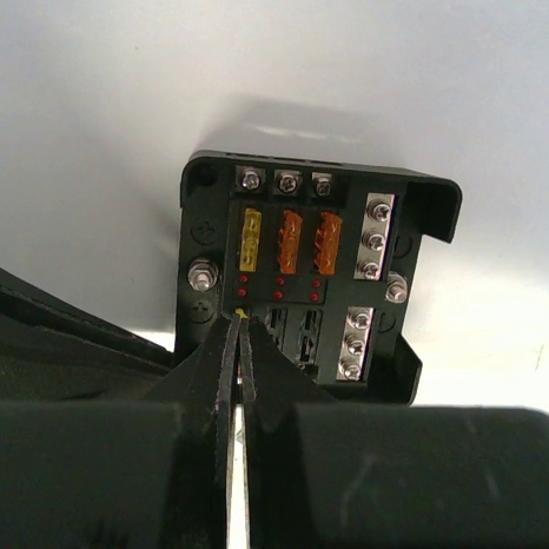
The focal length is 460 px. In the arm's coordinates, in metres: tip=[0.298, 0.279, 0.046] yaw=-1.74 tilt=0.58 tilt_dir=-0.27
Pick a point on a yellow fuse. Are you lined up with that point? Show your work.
Yellow fuse: at (252, 218)
Going straight down, the gripper lands at: (228, 304)
Error right in the picture ≈ 0.007 m
Error up in the picture ≈ 0.034 m
Picture right, in the arm's axes = (cos(yaw), sin(yaw)) = (cos(-1.74), sin(-1.74)) = (-0.168, -0.986)
Picture up, in the arm's axes = (-sin(yaw), cos(yaw)) = (0.986, -0.168)
Move = error right · picture right + error up · picture up = 0.007 · (-0.168, -0.986) + 0.034 · (0.986, -0.168) = (0.032, -0.013) m
New position = tip + move = (0.298, 0.279) + (0.032, -0.013) = (0.330, 0.266) m
Distance to move = √(0.032² + (-0.013)²) = 0.035 m
Lined up (within 0.02 m)? 0.035 ≥ 0.02, so no
